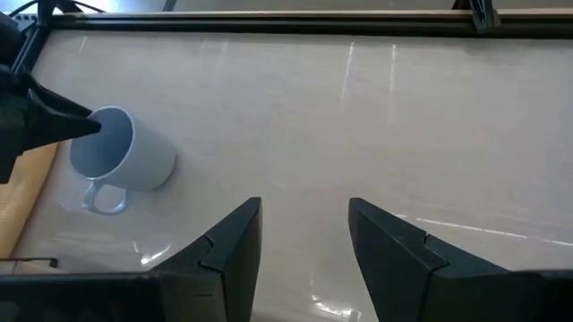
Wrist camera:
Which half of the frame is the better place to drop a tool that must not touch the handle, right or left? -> right
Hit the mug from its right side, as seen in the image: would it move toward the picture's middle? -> no
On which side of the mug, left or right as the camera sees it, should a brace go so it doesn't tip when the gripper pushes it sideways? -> left
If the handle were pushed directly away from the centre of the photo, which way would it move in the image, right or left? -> left
